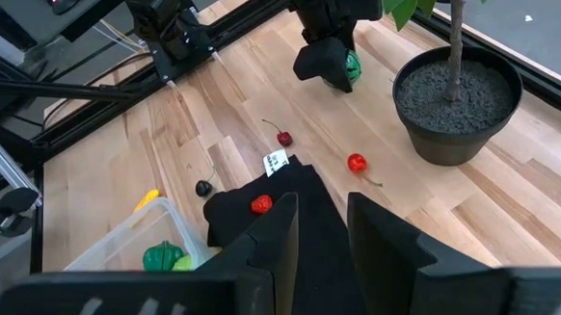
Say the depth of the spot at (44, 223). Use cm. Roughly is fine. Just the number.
56
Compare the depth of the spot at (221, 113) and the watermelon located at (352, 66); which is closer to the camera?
watermelon located at (352, 66)
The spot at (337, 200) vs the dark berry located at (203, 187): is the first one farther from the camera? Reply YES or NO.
NO
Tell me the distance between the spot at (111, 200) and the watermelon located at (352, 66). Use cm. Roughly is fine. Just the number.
45
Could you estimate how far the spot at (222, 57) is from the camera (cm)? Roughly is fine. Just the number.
64
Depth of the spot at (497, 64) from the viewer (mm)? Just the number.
314
